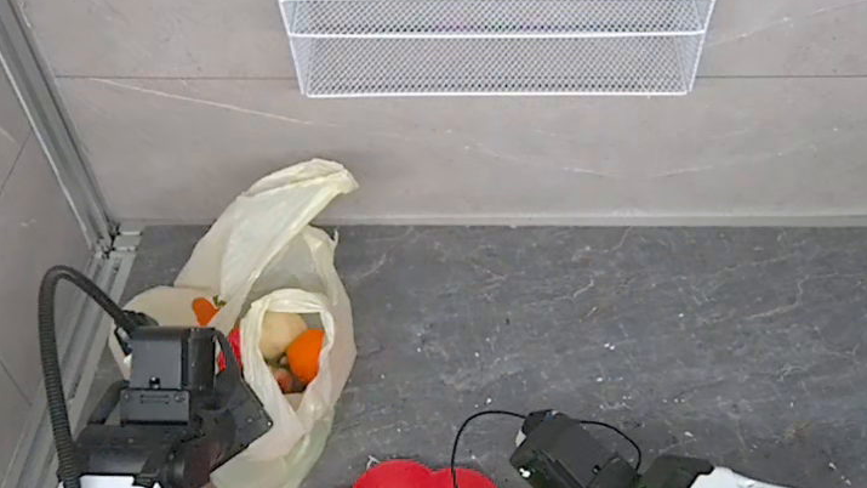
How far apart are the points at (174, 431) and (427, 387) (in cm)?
49.0
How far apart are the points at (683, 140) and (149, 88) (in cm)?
68.1
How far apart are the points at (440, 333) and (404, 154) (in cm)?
25.0
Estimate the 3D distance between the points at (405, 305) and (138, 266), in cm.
37.1
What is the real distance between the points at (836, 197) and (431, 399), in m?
0.645
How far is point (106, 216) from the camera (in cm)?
123.6
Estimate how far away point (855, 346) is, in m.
1.100
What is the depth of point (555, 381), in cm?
106.9
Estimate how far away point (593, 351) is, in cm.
109.8
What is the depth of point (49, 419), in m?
0.561
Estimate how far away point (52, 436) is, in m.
0.557
